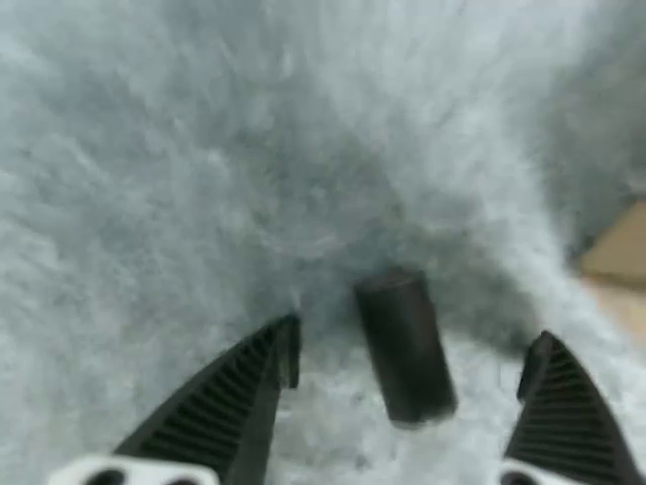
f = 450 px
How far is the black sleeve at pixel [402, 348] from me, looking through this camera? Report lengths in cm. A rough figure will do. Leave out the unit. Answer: 10
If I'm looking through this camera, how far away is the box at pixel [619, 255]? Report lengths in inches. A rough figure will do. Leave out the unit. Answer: 4
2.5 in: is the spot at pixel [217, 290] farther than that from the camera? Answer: Yes.
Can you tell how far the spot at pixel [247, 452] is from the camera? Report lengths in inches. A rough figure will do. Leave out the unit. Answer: 3
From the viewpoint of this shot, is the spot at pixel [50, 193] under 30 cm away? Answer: Yes.
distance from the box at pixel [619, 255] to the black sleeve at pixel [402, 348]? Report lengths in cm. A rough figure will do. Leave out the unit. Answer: 5
